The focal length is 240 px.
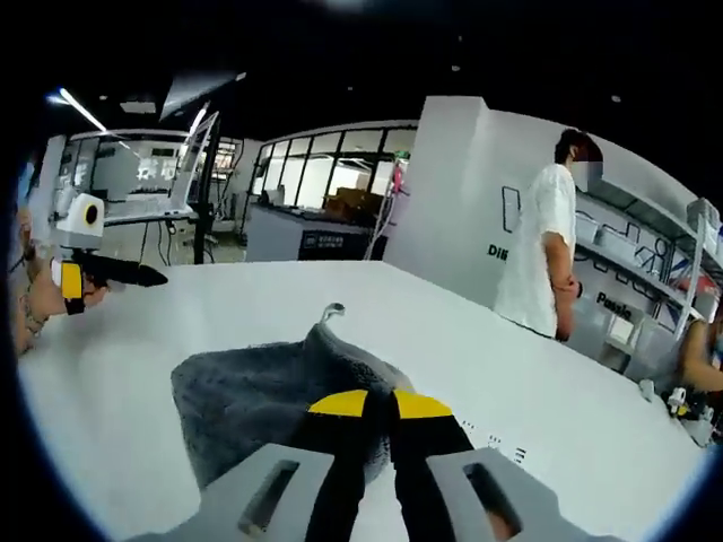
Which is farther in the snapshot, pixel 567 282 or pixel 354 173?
pixel 354 173

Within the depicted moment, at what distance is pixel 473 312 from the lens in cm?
69.2

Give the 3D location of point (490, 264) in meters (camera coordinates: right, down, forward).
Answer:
(1.175, -0.173, 2.225)

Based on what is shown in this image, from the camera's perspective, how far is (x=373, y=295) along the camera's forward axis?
0.612 metres

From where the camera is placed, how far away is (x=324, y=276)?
656 millimetres

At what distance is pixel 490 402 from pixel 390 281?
53.7 centimetres

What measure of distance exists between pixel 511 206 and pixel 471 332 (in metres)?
2.084

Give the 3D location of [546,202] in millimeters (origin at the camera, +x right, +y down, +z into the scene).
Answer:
(531, -246, 572)

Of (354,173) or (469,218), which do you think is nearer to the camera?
(469,218)

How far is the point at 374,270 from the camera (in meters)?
0.876

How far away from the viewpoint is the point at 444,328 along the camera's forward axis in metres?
0.525

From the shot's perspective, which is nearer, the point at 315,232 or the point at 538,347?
the point at 538,347

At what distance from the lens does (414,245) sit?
2.525m

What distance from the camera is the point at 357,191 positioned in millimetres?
2890

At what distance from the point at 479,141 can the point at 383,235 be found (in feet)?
5.035

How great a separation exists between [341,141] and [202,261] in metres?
4.107

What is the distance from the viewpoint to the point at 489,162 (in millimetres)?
2076
